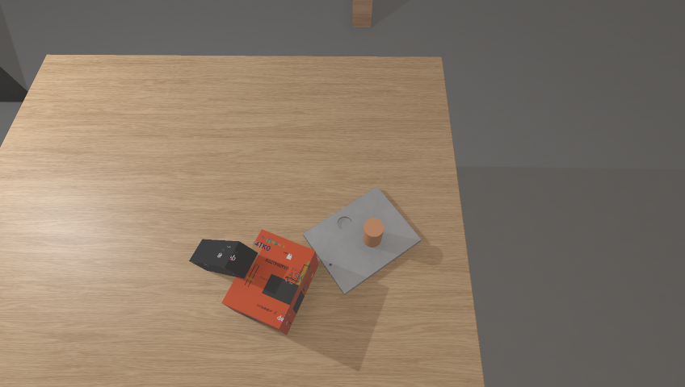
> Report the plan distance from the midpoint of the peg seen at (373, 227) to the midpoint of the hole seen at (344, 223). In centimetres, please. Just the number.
5.8
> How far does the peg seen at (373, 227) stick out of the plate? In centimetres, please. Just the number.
5.5
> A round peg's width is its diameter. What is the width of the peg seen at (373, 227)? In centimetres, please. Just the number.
3.4
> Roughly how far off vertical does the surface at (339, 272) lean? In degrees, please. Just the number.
90
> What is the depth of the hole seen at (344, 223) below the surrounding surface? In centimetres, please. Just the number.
0.5
